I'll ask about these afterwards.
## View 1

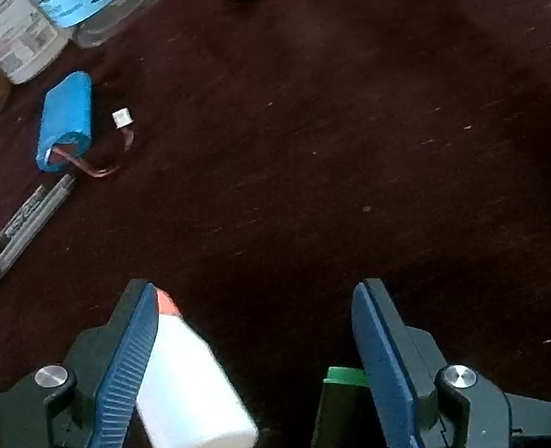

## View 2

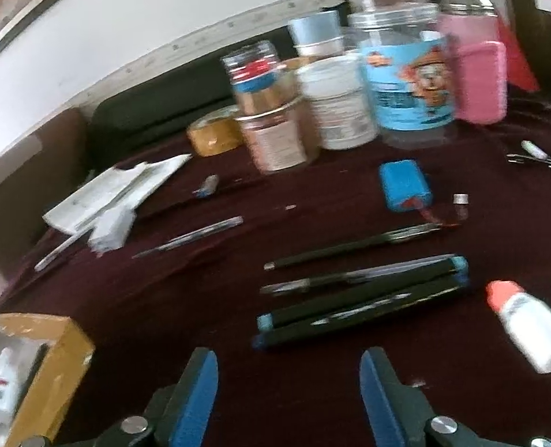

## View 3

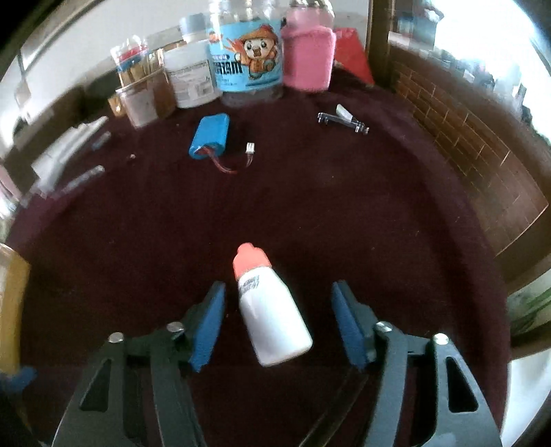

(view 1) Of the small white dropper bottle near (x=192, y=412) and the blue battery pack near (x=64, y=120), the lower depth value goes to the small white dropper bottle.
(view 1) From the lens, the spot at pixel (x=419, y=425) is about 3 in away.
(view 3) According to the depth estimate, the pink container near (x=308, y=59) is 9 in from the camera.
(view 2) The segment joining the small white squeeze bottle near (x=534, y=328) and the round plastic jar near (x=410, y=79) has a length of 11 in.
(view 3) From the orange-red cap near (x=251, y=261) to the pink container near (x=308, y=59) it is 11 in.
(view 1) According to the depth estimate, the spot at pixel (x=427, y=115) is 6 in from the camera.
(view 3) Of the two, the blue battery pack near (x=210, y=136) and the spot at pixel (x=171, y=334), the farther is the blue battery pack near (x=210, y=136).
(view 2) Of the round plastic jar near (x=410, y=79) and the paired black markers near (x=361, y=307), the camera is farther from the round plastic jar.
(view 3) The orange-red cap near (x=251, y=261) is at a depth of 4 in.
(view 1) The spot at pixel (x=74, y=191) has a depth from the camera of 8 in.
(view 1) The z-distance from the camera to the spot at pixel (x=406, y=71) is 6 in.
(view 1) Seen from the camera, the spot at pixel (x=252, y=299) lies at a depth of 6 in.
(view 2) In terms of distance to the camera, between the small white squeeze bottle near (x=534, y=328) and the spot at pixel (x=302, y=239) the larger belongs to the spot at pixel (x=302, y=239).
